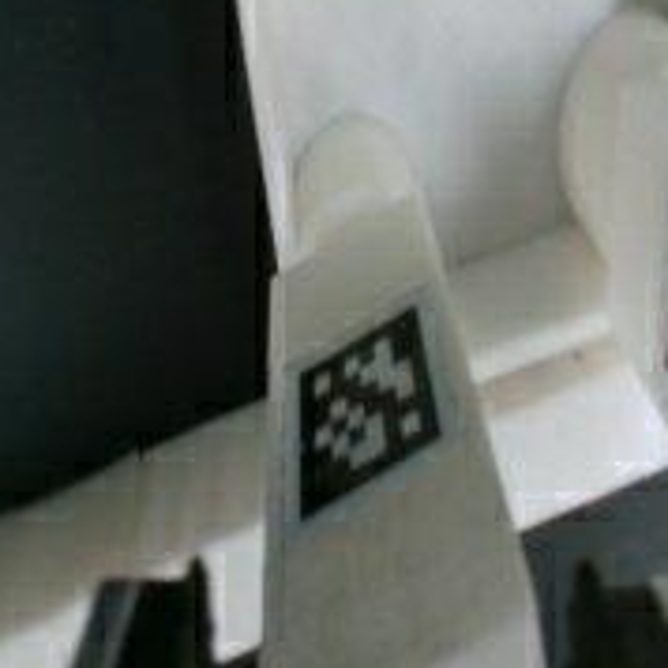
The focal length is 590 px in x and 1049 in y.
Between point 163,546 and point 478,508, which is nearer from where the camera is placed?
point 478,508

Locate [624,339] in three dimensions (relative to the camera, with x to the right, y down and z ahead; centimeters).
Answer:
(6.2, 0.1, 12.5)

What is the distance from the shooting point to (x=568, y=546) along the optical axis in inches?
7.29

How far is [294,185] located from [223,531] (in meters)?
0.049

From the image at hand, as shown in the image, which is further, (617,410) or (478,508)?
(617,410)

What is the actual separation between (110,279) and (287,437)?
7.7 cm

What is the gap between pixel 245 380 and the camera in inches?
6.30

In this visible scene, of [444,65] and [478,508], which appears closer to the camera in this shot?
[478,508]

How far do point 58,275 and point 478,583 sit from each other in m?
0.119

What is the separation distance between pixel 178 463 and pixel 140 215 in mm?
37

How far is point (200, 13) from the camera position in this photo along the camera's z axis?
0.133 metres

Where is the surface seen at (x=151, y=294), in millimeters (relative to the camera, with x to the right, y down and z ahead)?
(-46, -6, 151)

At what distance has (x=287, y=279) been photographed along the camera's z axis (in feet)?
0.377

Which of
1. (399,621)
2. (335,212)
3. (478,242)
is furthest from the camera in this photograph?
(478,242)

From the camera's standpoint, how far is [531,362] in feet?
0.441

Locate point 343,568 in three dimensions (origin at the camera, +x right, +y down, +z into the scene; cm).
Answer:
(0.1, 1.7, 7.5)

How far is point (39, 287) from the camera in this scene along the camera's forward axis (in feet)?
0.487

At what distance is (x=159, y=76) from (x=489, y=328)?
0.273 feet

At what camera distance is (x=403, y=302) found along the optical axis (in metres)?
0.099

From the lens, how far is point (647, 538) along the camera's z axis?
18.7cm

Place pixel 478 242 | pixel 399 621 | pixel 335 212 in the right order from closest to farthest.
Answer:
pixel 399 621 → pixel 335 212 → pixel 478 242

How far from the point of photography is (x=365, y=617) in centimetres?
7.1

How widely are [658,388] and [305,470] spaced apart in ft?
0.237
